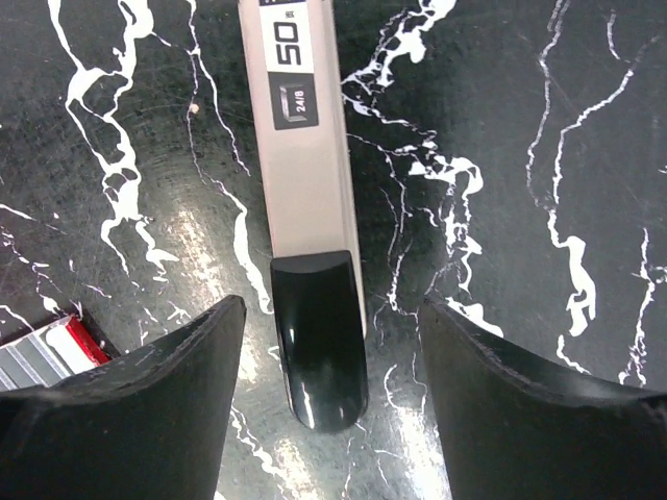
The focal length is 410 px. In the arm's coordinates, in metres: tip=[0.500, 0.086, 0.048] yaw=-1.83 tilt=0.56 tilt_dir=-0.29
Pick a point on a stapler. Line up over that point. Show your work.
Stapler: at (304, 188)
Where the gripper would land: (332, 307)
Error right in the image ≈ -0.008 m
Error up in the image ≈ 0.045 m
Image right, in the arm's axes = (cos(yaw), sin(yaw)) = (cos(-1.83), sin(-1.83)) = (-0.256, -0.967)
Image up, in the arm's axes = (-sin(yaw), cos(yaw)) = (0.967, -0.256)
Move = error right * image right + error up * image up = -0.008 * (-0.256, -0.967) + 0.045 * (0.967, -0.256) = (0.046, -0.004) m
New position = tip + move = (0.500, 0.086) + (0.046, -0.004) = (0.546, 0.082) m
Length of the move = sqrt(0.046^2 + (-0.004)^2) = 0.046 m
Lined up before moving (within 0.02 m)? 0.046 >= 0.02, so no
